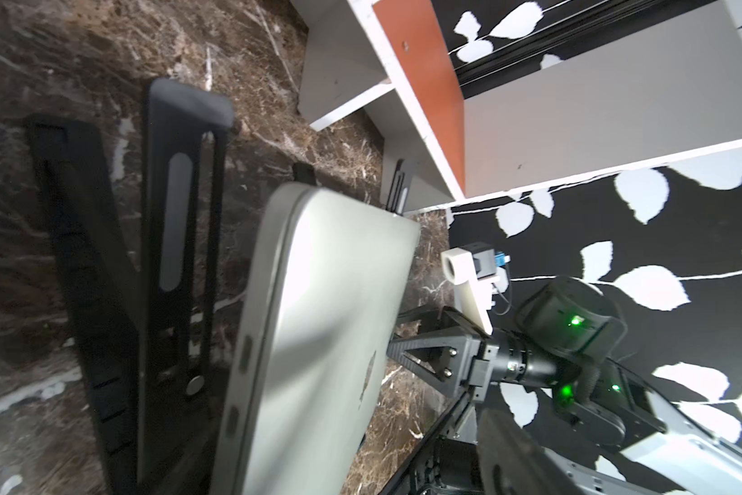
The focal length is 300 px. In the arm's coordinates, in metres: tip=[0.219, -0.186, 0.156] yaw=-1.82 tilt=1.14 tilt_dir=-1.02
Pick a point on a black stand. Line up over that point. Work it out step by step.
Black stand: at (176, 152)
Spot straight below the gripper: (210, 406)
Gap right in the image ≈ -0.044 m
Gap up in the image ≈ 0.082 m
Image right, in the arm's axes = (cos(yaw), sin(yaw)) = (cos(-1.82), sin(-1.82)) = (-0.247, -0.969)
Image up, in the arm's axes = (-sin(yaw), cos(yaw)) = (0.969, -0.247)
Move = gap right × image right + gap up × image up = -0.044 × (-0.247, -0.969) + 0.082 × (0.969, -0.247) = (0.090, 0.022) m
Target = tip + move = (0.219, -0.186) + (0.090, 0.022) = (0.309, -0.164) m
Distance to move = √(0.090² + 0.022²) = 0.093 m
Lined up before the move (within 0.02 m)? 0.093 ≥ 0.02, so no
